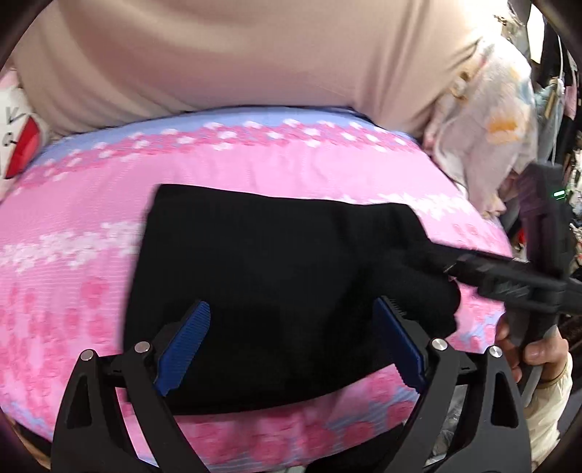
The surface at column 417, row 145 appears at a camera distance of 0.615 meters.
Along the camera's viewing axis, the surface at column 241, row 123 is 0.481 meters out.
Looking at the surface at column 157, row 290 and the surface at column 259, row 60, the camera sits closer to the surface at column 157, row 290.
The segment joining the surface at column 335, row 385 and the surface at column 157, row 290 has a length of 0.168 meters.
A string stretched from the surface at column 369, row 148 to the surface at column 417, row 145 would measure 0.269 meters.
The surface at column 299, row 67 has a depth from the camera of 0.407 meters.
